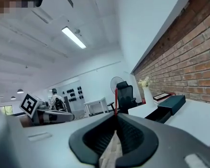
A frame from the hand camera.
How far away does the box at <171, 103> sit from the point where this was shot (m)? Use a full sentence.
The z-distance from the camera to the box at <171, 103> is 0.43m.
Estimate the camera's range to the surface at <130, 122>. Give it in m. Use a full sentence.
The z-distance from the camera to the surface at <130, 122> is 0.08m.
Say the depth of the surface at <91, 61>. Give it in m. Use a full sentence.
Seen from the camera, the surface at <91, 61> lies at a depth of 3.55m.
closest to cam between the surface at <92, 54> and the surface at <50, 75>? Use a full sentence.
The nearer to the camera, of the surface at <92, 54> and the surface at <50, 75>, is the surface at <92, 54>.
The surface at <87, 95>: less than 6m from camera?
yes
